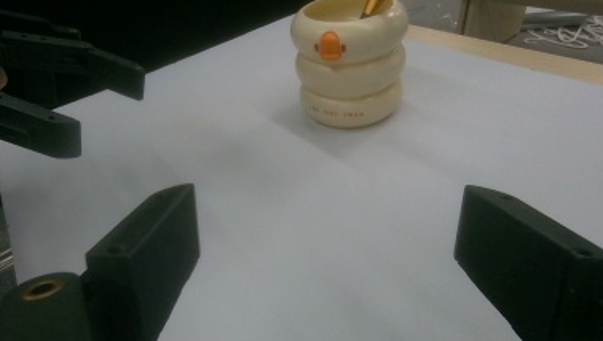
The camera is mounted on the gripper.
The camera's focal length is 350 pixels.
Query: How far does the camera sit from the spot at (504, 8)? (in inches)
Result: About 63.4 inches.
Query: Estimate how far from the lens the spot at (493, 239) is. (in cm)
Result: Roughly 8.3 centimeters.
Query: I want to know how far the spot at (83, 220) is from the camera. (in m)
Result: 0.281 meters, roughly.
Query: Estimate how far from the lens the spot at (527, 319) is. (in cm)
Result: Depth: 7.3 centimeters.
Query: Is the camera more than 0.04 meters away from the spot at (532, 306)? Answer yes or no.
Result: yes
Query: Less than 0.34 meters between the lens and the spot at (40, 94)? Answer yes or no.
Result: yes
